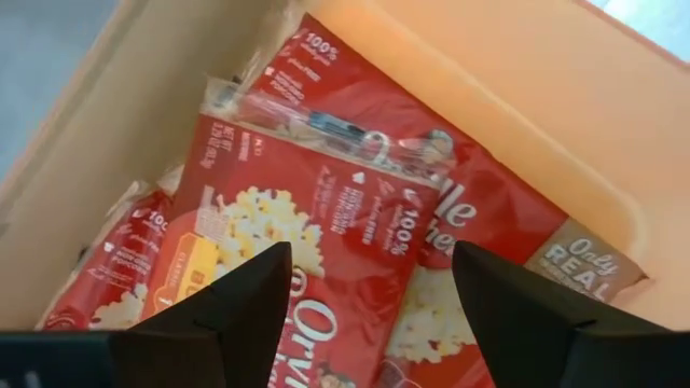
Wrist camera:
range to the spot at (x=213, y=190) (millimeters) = 140
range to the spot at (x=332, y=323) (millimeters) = 125
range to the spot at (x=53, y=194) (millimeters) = 131
